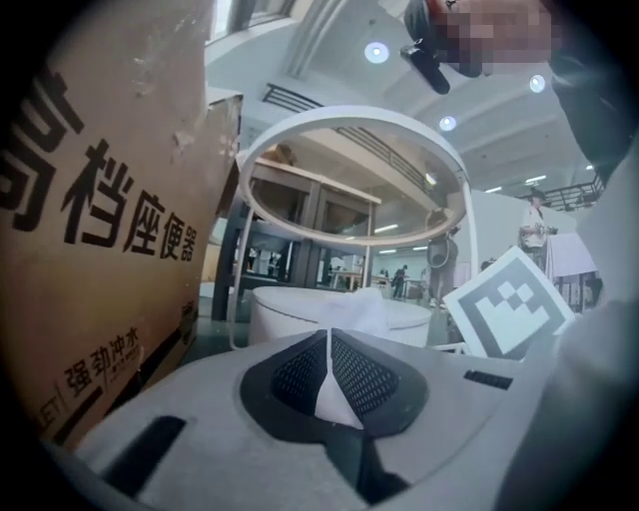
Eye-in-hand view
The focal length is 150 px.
Camera-to-slim white table leg near (237,276) range in millimetres? If something is missing from the image, reply "none".
382 mm
From the camera, how far is the spot at (454,275) in millimetres?
1755 mm
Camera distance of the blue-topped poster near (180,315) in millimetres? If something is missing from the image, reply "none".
none
